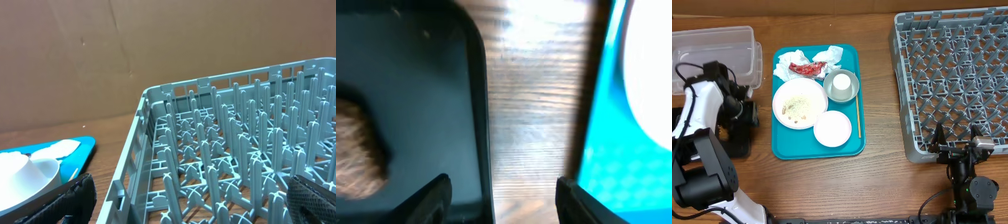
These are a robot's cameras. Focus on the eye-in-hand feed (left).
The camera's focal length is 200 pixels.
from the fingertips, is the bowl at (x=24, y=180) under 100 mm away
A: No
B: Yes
A
